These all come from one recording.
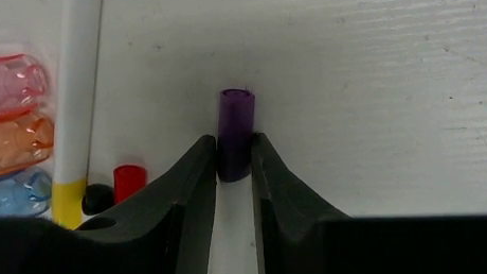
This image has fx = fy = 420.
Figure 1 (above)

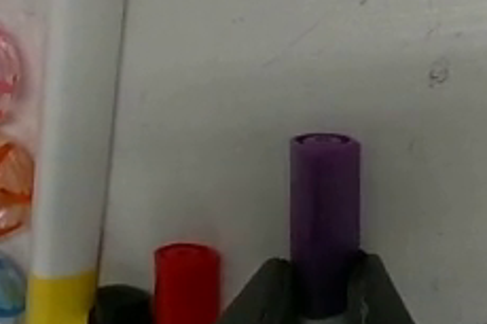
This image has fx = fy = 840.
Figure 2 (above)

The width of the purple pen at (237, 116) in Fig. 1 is 1.2 cm.
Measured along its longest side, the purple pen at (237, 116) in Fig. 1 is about 3.3 cm.
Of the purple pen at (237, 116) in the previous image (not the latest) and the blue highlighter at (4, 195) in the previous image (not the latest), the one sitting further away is the blue highlighter.
